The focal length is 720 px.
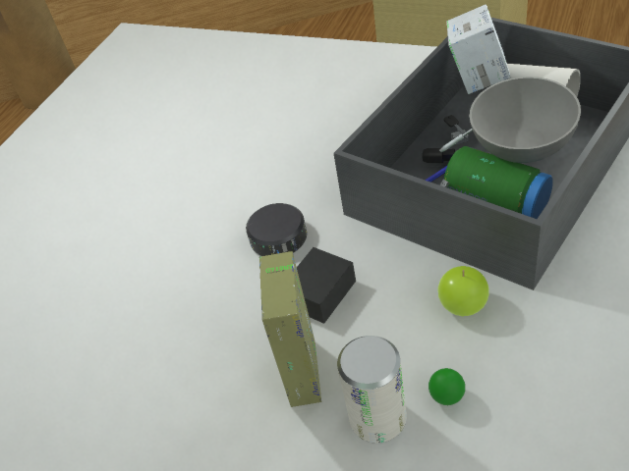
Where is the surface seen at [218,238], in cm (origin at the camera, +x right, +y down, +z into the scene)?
(-14.3, 0.5, 107.4)

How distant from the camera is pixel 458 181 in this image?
1001 millimetres

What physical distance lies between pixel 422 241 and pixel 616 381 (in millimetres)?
312

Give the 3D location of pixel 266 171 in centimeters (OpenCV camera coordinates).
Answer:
(-7.7, -10.4, 116.6)

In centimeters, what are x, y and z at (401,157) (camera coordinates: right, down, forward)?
(13.8, -12.4, 113.7)

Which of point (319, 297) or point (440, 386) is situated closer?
point (440, 386)

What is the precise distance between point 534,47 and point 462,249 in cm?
40.4

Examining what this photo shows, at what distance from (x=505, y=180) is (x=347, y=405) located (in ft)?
1.28

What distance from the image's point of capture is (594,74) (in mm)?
1111

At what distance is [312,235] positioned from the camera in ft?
3.45

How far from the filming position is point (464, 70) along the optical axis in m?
1.04

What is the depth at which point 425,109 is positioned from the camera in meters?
1.15

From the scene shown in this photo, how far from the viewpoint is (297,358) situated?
31.00 inches

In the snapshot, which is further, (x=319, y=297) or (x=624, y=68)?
(x=624, y=68)

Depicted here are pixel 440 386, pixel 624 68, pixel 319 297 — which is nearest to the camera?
pixel 440 386

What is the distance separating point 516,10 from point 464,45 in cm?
154.4

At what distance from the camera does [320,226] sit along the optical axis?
1.06 metres

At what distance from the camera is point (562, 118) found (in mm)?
1000

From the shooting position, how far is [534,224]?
2.761ft

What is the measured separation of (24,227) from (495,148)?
2.430 feet

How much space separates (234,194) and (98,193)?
9.16 inches

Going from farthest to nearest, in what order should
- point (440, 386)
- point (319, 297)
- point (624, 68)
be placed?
1. point (624, 68)
2. point (319, 297)
3. point (440, 386)
